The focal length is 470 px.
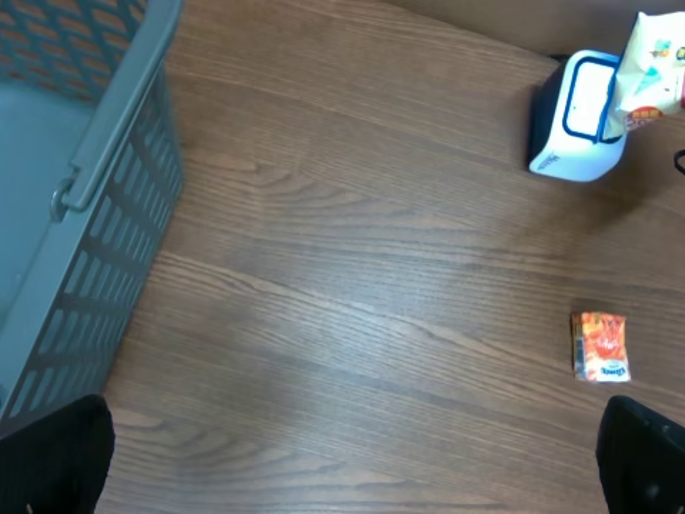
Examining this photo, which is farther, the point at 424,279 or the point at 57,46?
the point at 424,279

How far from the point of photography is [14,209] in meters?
0.468

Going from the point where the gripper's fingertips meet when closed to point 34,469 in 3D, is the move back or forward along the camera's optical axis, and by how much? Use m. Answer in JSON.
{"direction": "back", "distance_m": 0.021}

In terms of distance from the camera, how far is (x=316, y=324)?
0.498 m

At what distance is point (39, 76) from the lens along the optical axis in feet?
1.467

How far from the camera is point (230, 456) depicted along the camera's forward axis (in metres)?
0.466

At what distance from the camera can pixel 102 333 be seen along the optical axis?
1.186ft

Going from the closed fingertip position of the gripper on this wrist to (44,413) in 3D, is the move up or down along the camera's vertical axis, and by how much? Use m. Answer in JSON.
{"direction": "down", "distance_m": 0.068}

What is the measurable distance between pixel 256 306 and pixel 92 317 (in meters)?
0.188

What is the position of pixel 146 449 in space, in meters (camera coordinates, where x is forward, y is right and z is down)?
(0.458, -0.194, 0.190)

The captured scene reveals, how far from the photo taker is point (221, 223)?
505 millimetres

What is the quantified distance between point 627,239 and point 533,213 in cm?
12.6

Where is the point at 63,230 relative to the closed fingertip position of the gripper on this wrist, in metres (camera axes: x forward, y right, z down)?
(0.139, -0.141, -0.047)

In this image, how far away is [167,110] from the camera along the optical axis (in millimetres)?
341

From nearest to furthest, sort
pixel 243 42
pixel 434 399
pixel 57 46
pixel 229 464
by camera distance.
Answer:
1. pixel 57 46
2. pixel 229 464
3. pixel 434 399
4. pixel 243 42

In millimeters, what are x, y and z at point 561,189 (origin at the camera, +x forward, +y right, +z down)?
(565, 269, -83)

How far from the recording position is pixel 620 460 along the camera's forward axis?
0.258ft

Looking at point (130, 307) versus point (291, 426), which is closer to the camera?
point (130, 307)

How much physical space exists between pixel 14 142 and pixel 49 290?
1.110ft

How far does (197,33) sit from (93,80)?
162 mm

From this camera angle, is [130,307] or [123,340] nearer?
[130,307]

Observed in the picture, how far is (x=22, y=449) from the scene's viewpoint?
0.236 ft

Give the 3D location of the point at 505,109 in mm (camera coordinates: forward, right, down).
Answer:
(576, 204, -184)

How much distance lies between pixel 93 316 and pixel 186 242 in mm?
177

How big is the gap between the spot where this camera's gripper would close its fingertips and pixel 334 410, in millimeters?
410

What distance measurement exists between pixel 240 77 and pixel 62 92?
18.5 centimetres

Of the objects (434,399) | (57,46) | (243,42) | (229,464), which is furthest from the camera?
(243,42)
